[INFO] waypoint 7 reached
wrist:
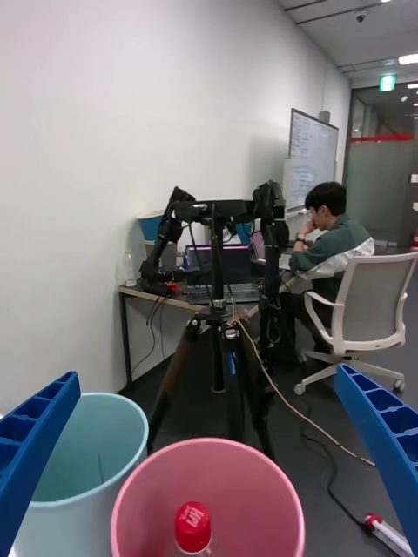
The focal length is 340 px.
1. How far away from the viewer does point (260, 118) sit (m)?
3.12
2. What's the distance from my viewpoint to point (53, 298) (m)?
1.59
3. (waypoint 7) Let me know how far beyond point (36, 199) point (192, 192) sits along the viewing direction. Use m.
0.95
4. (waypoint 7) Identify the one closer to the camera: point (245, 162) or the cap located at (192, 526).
cap located at (192, 526)
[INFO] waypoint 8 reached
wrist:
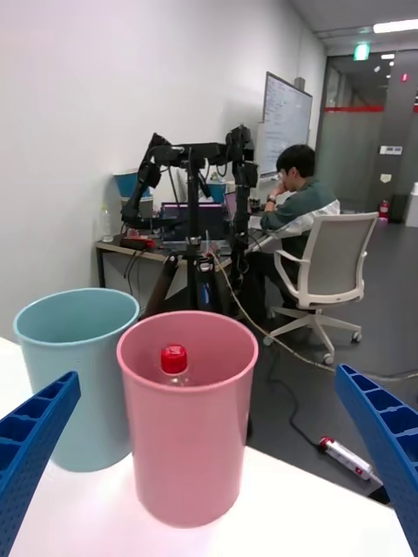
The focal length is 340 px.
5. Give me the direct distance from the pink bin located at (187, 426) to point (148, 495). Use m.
0.15
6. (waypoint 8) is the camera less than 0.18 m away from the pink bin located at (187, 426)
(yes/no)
No.
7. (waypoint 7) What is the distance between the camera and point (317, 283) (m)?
2.10
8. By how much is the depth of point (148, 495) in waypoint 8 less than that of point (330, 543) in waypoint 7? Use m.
0.84
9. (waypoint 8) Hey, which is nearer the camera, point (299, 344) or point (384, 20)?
point (299, 344)
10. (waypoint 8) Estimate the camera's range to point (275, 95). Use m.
3.23
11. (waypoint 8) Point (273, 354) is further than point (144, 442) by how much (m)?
1.83
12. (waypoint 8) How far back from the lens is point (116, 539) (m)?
0.40
